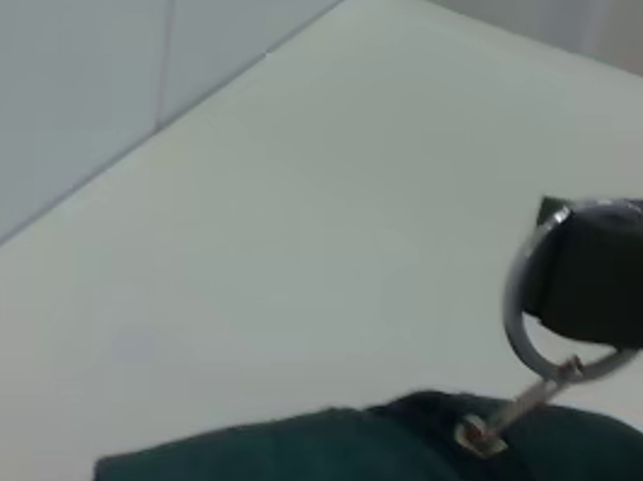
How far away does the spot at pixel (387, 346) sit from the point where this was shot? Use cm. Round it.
56 centimeters
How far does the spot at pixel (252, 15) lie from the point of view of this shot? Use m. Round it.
0.69 meters
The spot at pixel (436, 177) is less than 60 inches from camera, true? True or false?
true
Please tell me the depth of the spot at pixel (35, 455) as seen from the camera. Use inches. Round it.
19 inches
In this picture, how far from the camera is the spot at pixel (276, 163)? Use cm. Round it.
65 centimeters
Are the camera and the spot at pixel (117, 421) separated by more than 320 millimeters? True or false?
true
